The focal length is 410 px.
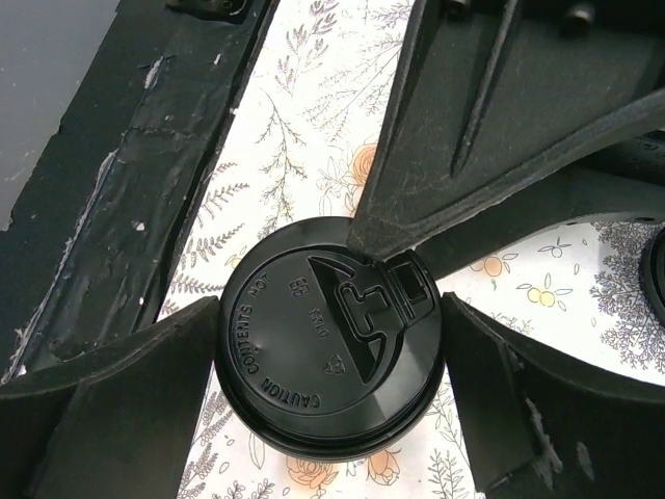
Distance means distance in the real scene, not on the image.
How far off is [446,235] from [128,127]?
9.80 inches

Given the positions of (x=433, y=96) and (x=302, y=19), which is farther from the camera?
(x=302, y=19)

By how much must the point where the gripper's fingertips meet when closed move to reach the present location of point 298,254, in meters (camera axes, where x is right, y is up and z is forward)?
(-0.011, 0.019, 0.000)

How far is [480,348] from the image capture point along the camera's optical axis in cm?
10.9

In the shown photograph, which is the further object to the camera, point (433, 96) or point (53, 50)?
point (53, 50)

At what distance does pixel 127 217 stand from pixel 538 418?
0.28 m

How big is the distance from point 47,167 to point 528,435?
344 millimetres

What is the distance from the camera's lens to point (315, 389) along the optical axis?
13.1 centimetres

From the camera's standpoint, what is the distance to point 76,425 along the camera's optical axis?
67mm

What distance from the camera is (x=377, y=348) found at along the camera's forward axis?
13.5cm

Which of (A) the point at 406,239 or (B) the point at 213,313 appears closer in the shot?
(A) the point at 406,239

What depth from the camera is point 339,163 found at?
0.932ft

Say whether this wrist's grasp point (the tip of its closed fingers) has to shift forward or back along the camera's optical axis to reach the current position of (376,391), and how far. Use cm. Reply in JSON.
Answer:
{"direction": "back", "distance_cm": 1.8}

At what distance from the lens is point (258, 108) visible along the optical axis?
0.994ft

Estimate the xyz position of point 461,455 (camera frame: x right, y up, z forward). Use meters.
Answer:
(0.070, -0.110, 0.221)

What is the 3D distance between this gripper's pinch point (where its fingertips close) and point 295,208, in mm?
137

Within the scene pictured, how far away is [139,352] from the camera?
0.09 m

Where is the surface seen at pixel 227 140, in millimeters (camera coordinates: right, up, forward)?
(-77, 82, 296)

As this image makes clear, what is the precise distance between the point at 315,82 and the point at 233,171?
94mm

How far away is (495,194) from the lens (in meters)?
0.11

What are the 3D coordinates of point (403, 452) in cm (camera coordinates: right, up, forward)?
(3.9, -10.9, 22.3)

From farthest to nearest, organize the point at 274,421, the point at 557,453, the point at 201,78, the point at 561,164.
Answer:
the point at 201,78 > the point at 274,421 > the point at 561,164 > the point at 557,453

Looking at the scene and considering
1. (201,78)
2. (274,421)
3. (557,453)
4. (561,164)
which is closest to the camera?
(557,453)

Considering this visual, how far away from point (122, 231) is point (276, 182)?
0.367ft

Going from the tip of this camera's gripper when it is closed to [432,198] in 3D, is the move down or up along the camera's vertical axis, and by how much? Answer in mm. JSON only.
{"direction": "up", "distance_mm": 35}

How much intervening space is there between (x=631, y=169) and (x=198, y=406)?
19.5 cm

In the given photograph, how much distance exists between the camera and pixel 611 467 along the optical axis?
0.198 feet
